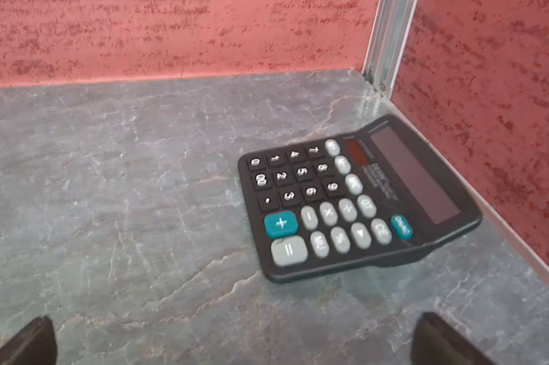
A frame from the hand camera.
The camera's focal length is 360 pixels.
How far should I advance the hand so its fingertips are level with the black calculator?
0.150 m

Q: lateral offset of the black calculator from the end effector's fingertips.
right by 0.096 m

